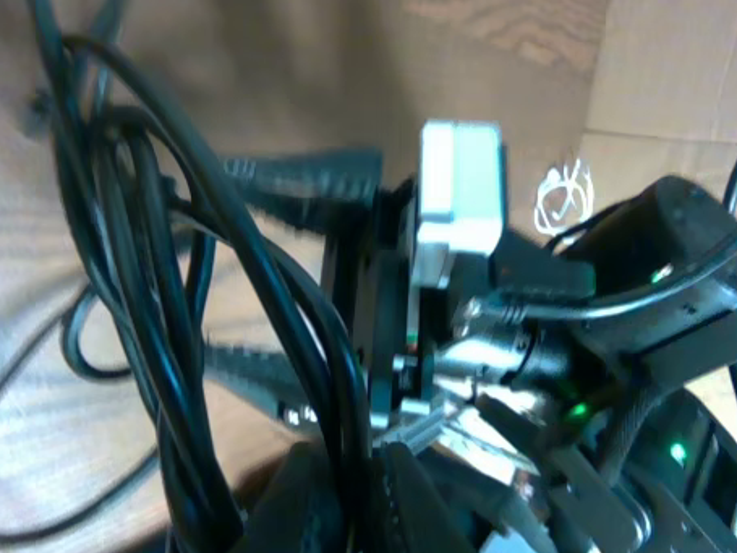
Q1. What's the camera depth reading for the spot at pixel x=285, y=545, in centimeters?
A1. 6.0

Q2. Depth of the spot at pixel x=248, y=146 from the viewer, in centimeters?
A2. 34.3

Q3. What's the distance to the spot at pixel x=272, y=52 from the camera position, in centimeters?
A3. 34.0

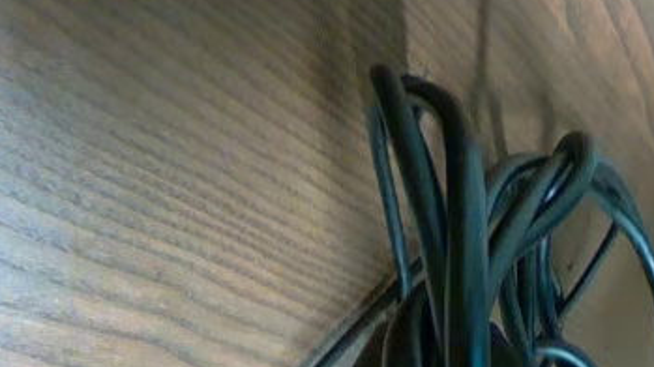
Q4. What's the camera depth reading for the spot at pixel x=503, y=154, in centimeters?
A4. 22.3

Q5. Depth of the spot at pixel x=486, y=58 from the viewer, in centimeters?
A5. 20.1

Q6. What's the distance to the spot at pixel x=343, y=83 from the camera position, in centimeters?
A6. 17.7

